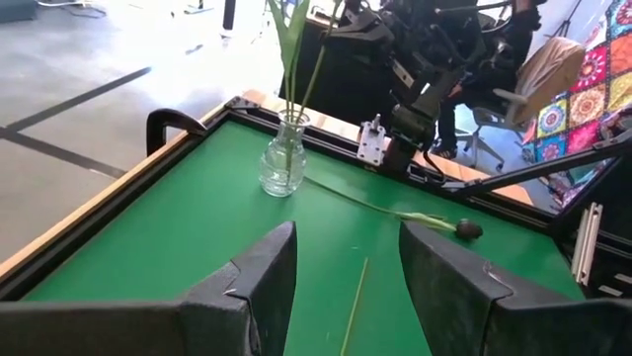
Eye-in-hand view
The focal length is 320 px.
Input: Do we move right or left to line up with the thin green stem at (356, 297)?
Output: right
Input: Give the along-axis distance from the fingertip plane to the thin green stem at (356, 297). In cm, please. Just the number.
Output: 24.1
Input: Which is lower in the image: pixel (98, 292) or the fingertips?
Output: pixel (98, 292)
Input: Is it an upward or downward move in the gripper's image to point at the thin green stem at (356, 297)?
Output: down
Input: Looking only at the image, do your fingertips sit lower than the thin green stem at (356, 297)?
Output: no
